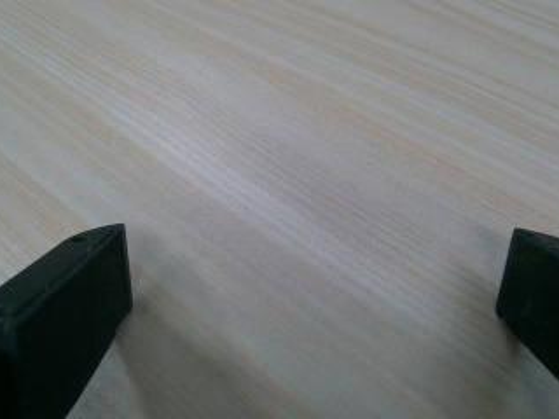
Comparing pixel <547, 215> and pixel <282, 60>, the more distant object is pixel <282, 60>.
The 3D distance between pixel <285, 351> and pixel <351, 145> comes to 0.065 m.
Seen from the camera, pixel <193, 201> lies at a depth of 0.110 m.
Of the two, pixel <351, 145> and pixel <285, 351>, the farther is pixel <351, 145>.
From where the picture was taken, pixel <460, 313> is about 0.097 m away.
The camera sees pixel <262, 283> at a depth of 0.100 m.
